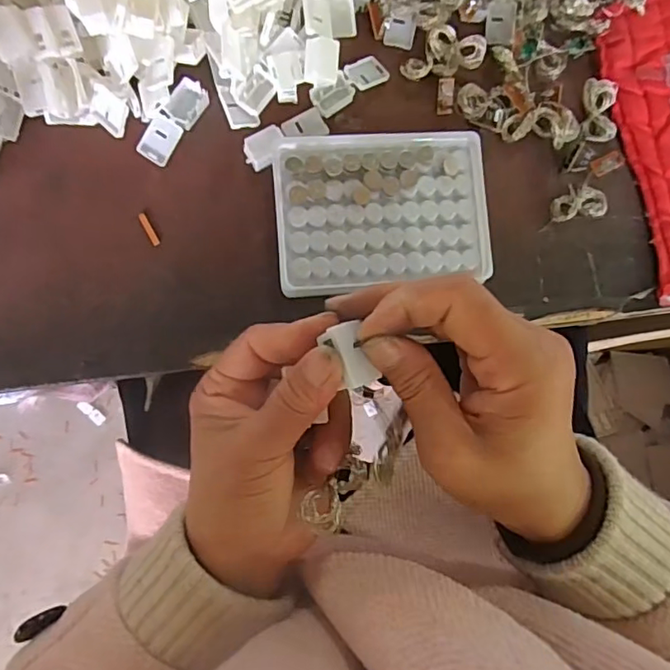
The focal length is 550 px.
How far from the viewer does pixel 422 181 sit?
0.344 m

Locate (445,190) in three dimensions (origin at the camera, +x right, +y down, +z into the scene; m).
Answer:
(0.070, -0.091, 0.344)

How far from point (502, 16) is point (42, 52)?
293 millimetres

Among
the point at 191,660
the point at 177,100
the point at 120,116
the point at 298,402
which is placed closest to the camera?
the point at 298,402

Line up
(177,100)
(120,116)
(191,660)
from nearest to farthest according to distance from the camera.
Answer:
1. (191,660)
2. (120,116)
3. (177,100)

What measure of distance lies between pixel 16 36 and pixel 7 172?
0.078 m

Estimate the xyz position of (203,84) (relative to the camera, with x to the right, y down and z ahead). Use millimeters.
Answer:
(-83, -158, 346)

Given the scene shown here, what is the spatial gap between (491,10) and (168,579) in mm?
400

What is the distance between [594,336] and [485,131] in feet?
1.026

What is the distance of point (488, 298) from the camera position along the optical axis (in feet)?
0.674

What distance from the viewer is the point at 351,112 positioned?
1.194 ft

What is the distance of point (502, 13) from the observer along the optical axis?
37.6 centimetres

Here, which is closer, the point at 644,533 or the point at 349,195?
the point at 644,533

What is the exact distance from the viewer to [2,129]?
0.328 meters

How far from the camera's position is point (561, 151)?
14.65 inches

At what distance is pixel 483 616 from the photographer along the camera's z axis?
0.699 feet

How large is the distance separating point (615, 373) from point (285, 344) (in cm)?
95.2

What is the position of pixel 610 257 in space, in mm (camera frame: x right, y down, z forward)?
(185, -53, 370)

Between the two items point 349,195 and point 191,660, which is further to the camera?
point 349,195

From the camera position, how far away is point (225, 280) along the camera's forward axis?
0.350 m

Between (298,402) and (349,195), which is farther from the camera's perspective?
(349,195)

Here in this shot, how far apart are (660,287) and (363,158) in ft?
0.713

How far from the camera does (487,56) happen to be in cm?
37.0
